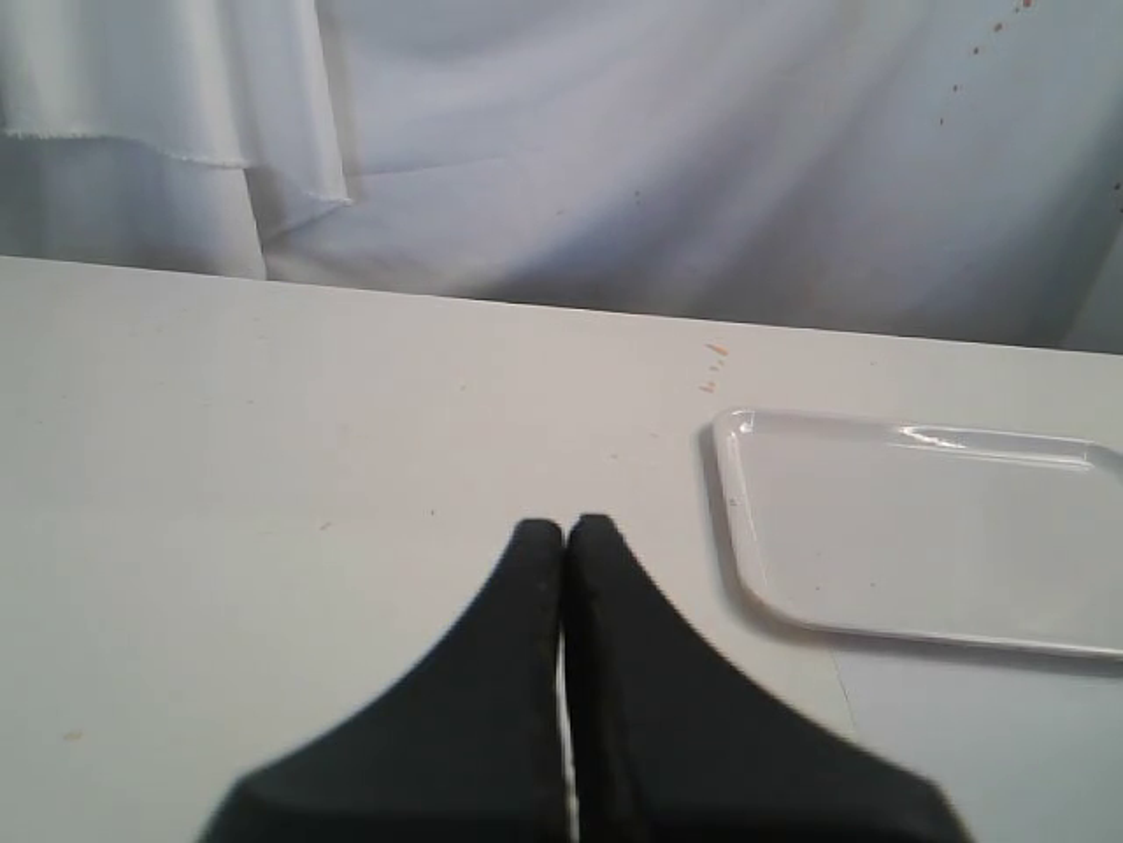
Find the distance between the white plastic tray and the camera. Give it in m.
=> 0.481
